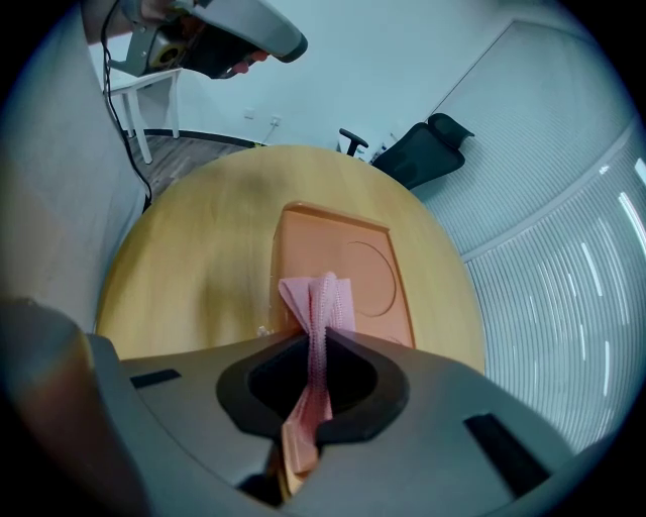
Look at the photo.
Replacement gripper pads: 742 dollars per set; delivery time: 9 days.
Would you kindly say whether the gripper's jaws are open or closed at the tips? Closed, or nearly so
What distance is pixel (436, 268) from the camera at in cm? 38.5 cm
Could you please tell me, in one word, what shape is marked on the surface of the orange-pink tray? Circle
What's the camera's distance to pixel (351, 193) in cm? 35.2 cm
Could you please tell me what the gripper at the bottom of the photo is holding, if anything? The gripper is holding a piece of pink fabric.
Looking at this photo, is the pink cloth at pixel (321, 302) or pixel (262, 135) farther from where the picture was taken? pixel (262, 135)
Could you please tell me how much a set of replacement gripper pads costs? A set of replacement gripper pads costs 742 dollars.
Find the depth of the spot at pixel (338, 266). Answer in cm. 15.4 cm
